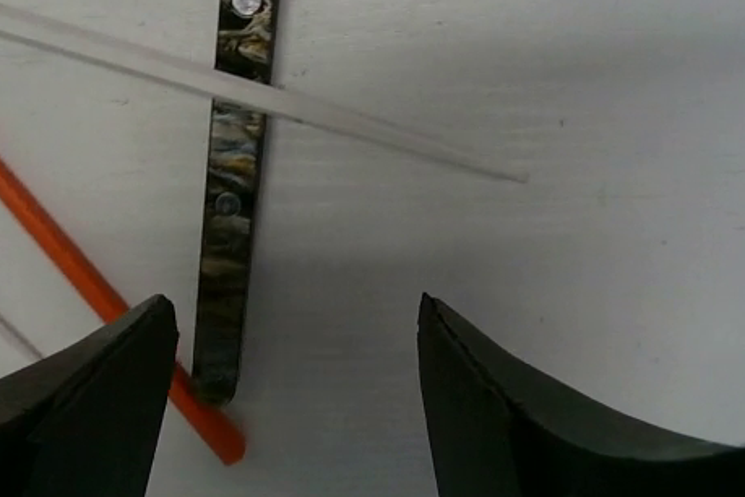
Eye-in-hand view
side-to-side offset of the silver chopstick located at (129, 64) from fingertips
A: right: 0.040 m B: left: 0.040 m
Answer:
B
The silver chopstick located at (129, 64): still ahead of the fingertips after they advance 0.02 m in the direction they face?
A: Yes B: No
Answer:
A
